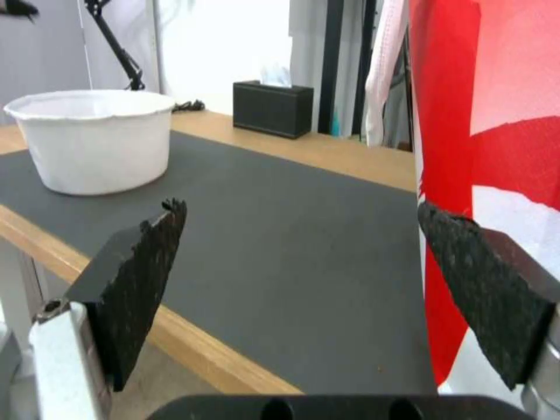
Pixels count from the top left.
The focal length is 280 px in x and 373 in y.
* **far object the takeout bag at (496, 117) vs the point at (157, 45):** The point at (157, 45)
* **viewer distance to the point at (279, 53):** 764mm
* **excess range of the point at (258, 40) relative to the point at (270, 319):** 604mm
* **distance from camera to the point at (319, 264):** 333mm
